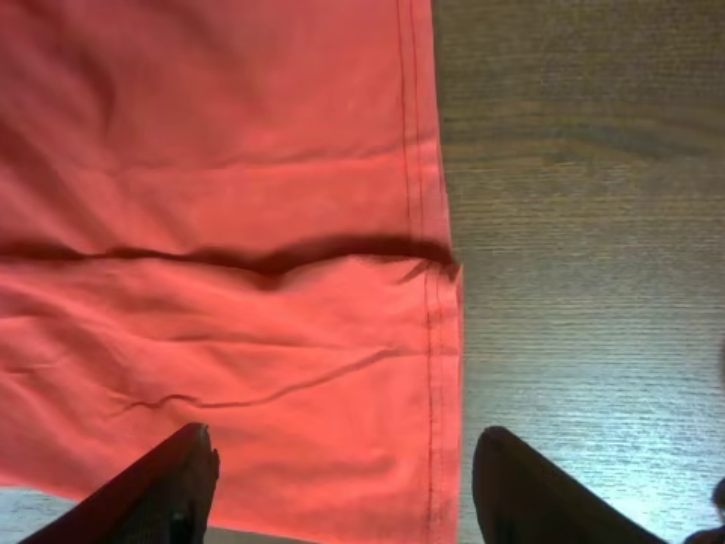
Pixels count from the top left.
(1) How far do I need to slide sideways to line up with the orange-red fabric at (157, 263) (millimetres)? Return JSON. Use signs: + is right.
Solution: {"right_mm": -97}
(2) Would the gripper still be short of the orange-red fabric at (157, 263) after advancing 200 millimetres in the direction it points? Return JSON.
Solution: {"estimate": false}
